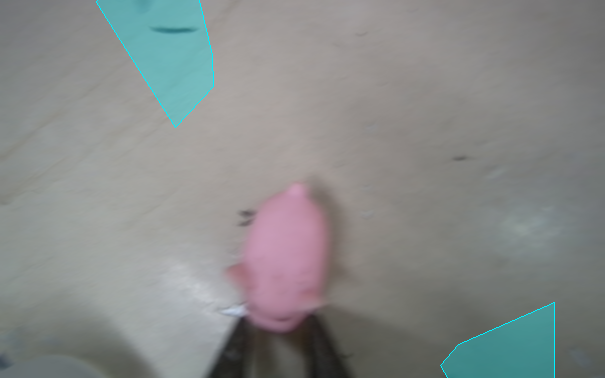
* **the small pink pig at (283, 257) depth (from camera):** 84 millimeters.
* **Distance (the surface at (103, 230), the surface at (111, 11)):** 120 millimeters.
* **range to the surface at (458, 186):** 109 millimeters.
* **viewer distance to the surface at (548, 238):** 104 millimeters.
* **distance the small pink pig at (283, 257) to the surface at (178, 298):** 56 millimeters.
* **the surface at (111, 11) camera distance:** 136 millimeters.
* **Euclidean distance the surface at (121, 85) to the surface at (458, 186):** 170 millimeters.
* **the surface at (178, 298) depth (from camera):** 103 millimeters.
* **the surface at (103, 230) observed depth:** 110 millimeters.
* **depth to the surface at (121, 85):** 125 millimeters.
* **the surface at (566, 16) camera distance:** 122 millimeters.
